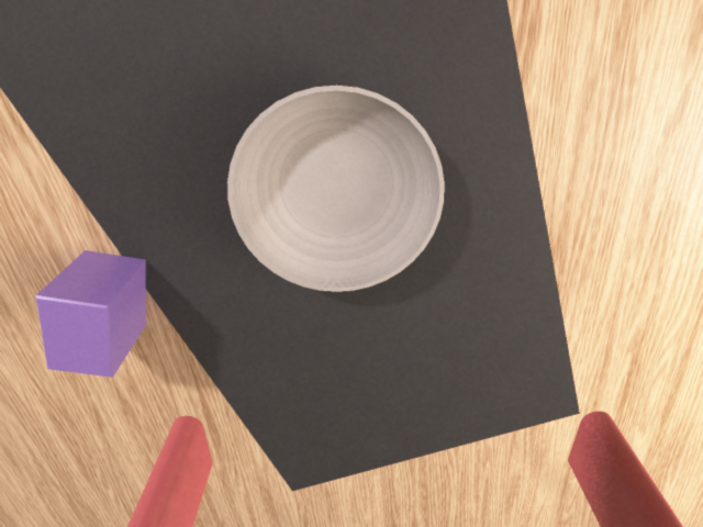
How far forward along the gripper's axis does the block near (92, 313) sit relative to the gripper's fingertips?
roughly 16.0 cm
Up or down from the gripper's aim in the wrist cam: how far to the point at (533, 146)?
2.8 cm up
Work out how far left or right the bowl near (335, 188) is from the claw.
2.3 cm to the left
